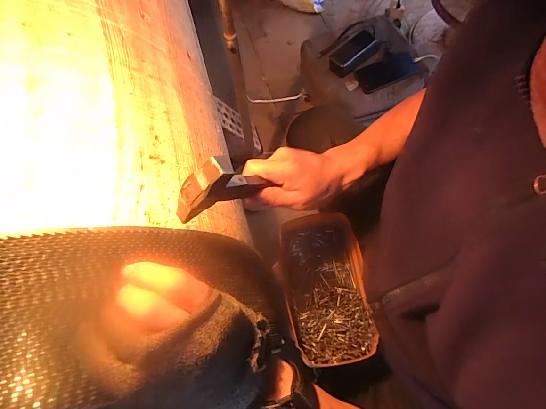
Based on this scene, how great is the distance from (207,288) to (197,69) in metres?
0.458

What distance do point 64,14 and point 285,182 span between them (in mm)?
332

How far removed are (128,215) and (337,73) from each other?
2.396 feet

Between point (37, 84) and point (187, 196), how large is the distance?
203mm

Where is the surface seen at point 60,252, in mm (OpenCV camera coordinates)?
(-175, 40, 279)

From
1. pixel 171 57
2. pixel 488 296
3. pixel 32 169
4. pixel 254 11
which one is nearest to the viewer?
pixel 488 296

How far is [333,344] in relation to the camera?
0.476 meters

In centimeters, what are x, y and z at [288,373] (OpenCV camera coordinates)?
(1.3, 14.5, 29.0)

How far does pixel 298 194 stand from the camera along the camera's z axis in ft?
1.302

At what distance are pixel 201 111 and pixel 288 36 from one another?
86.1 centimetres

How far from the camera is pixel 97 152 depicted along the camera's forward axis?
0.346 metres

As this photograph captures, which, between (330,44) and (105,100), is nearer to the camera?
(105,100)

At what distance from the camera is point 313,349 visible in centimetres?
47.3

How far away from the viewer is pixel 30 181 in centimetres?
29.7

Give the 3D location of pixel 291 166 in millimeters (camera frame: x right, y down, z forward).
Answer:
(21, -43, 383)

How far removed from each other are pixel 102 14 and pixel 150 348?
431mm

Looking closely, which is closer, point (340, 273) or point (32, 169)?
point (32, 169)

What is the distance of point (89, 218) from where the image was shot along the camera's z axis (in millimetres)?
307

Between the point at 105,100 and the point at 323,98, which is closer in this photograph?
the point at 105,100

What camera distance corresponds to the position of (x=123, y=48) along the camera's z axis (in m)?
0.433

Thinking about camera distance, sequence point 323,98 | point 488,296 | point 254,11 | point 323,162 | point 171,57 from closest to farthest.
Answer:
1. point 488,296
2. point 323,162
3. point 171,57
4. point 323,98
5. point 254,11

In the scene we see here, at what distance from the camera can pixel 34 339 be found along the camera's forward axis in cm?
24.6

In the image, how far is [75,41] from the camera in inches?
15.55
